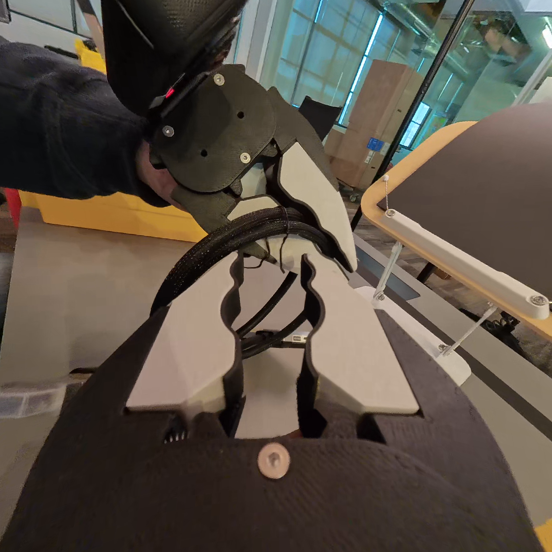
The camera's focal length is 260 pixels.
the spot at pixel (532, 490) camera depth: 294 mm
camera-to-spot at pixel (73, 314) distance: 295 mm
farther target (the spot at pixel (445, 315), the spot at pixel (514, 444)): the spot at pixel (445, 315)
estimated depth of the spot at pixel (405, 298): 574 mm
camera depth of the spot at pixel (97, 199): 402 mm
